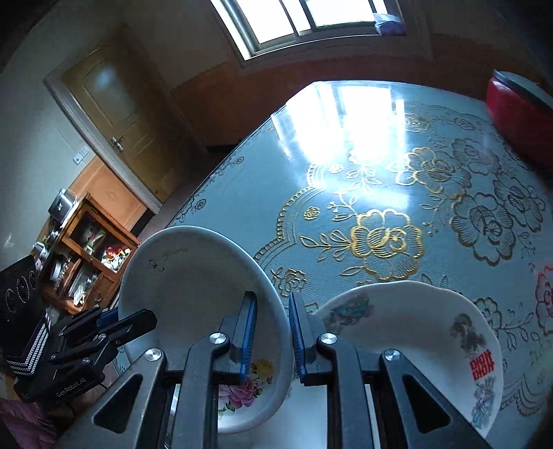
(1) Quick one: depth of the spot at <225, 137>? Roughly is fine. Say it as you would aloud.
Solution: eighty-five inches
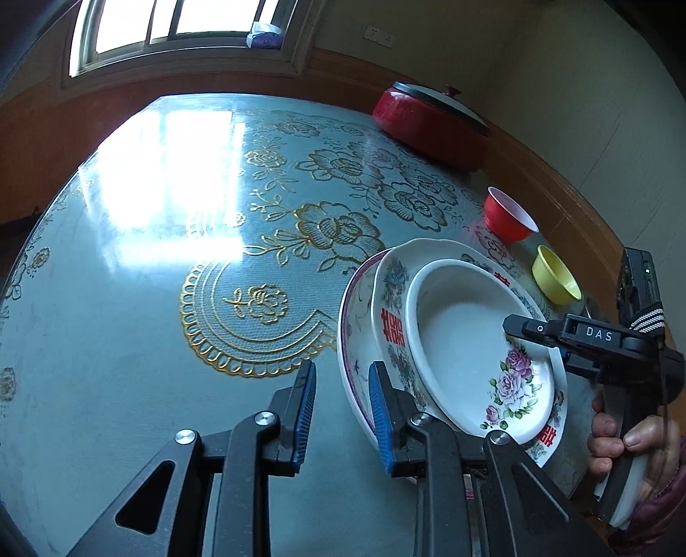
(2) Quick one: depth of the spot at <312, 292>? Roughly is fine. Say it as you would aloud.
Solution: eight inches
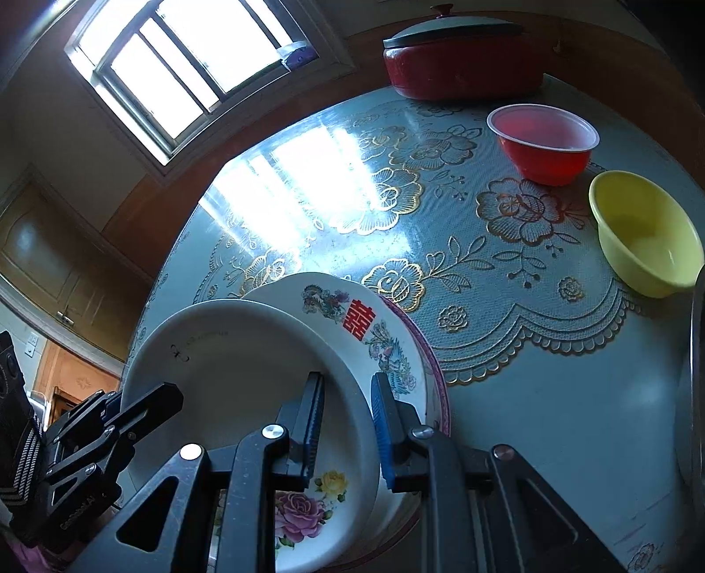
(3) Quick one: depth of the spot at <330, 192>? Roughly is fine. Say it as you would aloud.
Solution: thirteen inches
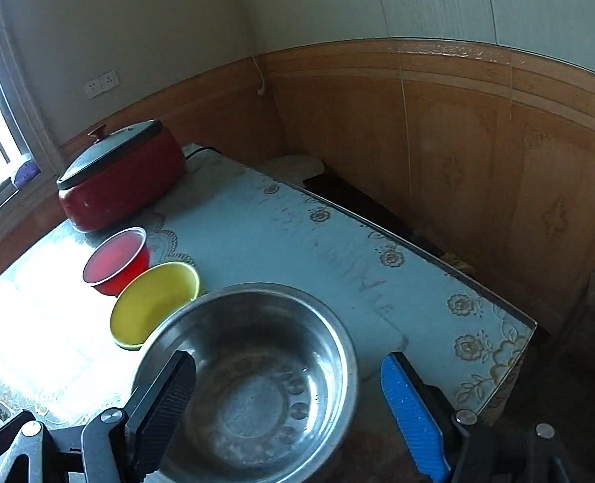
(4) Quick one: depth of the spot at <280, 61>? Roughly is fine. Say it as you would aloud.
Solution: fifty-five inches
